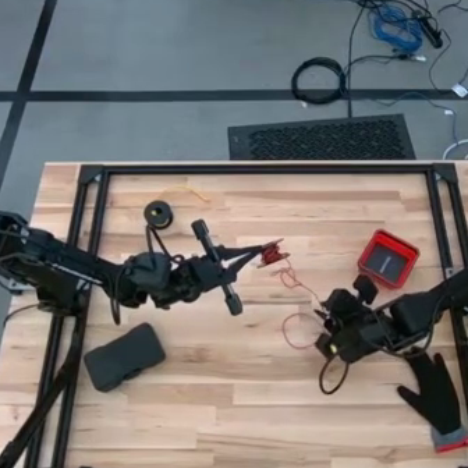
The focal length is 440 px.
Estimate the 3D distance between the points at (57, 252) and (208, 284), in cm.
24.4
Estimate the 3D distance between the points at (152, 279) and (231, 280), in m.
0.147
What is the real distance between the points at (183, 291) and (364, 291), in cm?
37.7
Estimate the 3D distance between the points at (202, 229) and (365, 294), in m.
0.379
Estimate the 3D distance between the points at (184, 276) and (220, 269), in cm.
6.7
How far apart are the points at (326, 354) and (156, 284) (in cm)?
37.1
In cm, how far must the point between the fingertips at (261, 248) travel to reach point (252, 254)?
2.0
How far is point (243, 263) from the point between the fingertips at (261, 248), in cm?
4.4
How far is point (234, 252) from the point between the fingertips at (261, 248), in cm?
5.0
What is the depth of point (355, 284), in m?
0.927
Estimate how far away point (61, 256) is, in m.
0.710
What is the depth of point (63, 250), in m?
0.714
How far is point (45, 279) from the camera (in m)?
0.849
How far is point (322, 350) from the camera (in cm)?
86.9
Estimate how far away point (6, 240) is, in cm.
71.1
